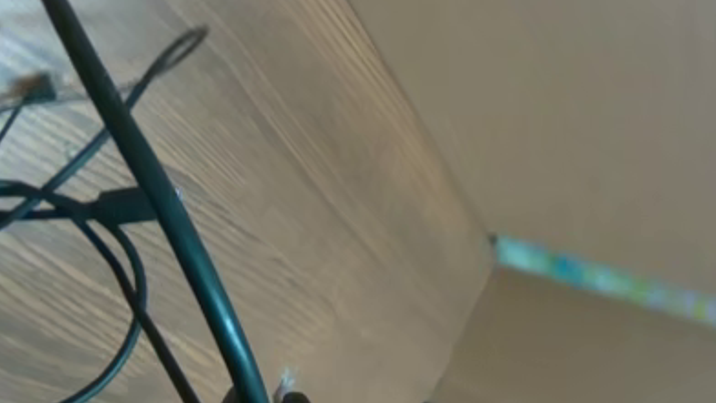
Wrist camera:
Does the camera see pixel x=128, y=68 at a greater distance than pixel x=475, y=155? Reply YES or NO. NO
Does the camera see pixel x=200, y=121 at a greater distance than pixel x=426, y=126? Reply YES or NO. NO
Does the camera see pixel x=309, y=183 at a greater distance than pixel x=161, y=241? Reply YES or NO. YES
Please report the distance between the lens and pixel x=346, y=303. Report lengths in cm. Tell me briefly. Approximately 73.2 centimetres.
